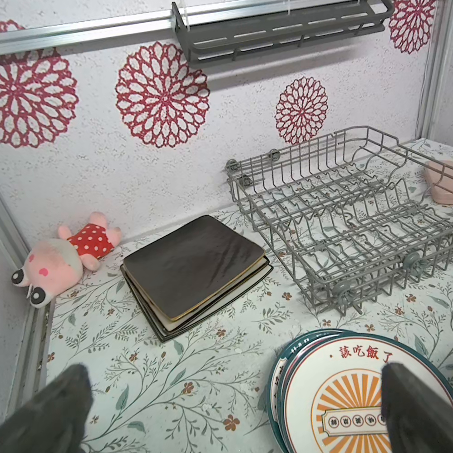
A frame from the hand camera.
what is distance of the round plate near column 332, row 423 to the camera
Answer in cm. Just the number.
34.9

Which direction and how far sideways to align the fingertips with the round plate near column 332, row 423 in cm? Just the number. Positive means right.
+11.2

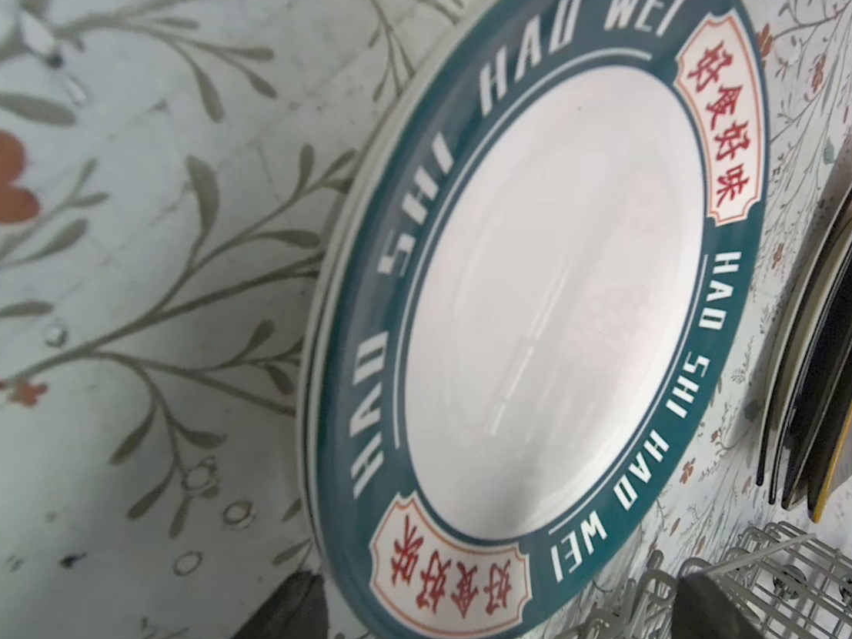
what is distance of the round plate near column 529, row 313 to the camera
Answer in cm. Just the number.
13.9

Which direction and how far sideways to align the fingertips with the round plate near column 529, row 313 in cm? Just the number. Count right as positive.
+0.9

